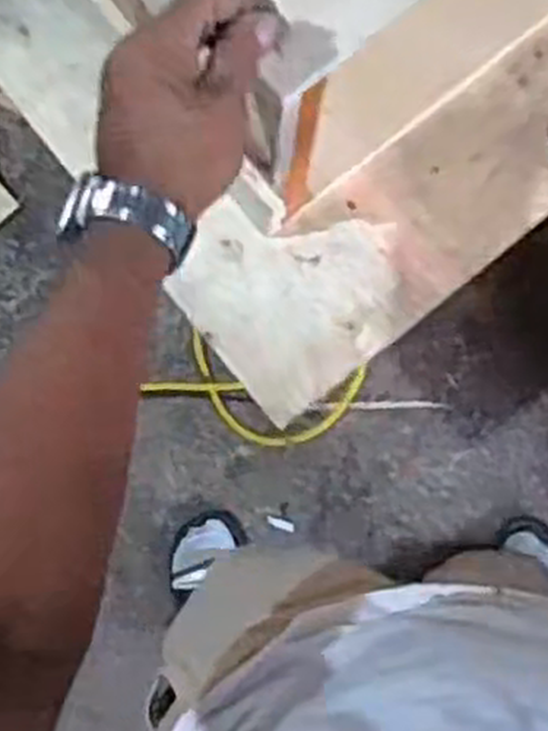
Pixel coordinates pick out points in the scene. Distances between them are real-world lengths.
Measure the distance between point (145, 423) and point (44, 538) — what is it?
0.989m

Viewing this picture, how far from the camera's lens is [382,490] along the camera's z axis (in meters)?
1.380

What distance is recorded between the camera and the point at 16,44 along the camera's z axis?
91.9cm

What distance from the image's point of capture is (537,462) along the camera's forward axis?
138.1 cm

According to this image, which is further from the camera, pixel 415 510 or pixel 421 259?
pixel 415 510

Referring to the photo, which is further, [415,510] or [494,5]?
[415,510]

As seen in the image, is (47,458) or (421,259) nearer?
(47,458)

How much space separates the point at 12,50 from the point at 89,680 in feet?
2.674

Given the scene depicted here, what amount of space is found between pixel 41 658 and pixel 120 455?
0.093 metres

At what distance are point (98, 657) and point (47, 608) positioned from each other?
1.014 m

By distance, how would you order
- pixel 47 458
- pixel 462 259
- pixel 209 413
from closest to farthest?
pixel 47 458 → pixel 462 259 → pixel 209 413

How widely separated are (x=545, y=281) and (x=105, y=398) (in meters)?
1.063

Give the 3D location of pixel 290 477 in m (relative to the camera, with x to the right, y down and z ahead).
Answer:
(0.019, 0.152, 1.380)

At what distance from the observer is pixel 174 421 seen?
137.1 centimetres

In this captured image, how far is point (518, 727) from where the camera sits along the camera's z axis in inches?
14.35

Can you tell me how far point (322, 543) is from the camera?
1376 millimetres

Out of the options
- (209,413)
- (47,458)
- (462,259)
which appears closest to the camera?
(47,458)

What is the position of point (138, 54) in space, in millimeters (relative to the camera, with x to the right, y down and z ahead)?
(-63, -144, 454)

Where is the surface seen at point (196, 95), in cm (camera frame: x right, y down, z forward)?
(-3.7, -12.7, 46.2)

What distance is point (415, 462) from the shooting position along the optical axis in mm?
1387

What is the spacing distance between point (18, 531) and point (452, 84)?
674 millimetres

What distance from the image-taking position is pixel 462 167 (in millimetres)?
896

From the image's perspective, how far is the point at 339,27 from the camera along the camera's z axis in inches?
21.62
